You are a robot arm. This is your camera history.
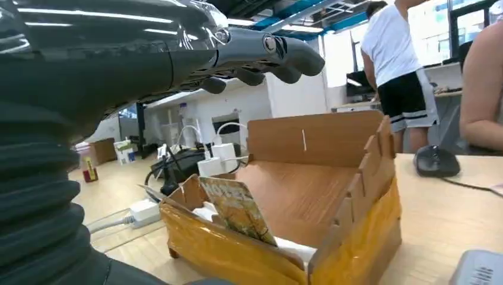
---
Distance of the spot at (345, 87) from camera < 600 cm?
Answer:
yep
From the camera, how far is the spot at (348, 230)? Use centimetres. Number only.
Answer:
17.9
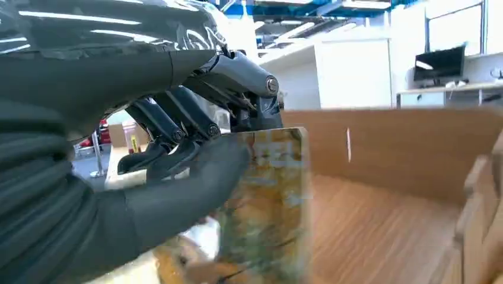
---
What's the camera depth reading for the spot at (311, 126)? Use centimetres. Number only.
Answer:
25.4
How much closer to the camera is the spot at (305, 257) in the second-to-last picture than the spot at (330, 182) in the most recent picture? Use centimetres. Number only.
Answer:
8.2
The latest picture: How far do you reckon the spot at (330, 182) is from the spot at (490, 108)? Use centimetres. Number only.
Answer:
12.9
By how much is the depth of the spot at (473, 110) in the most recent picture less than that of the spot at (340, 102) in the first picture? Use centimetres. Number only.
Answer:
274.6
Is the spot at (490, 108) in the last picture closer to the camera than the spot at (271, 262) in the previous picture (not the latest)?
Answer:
yep
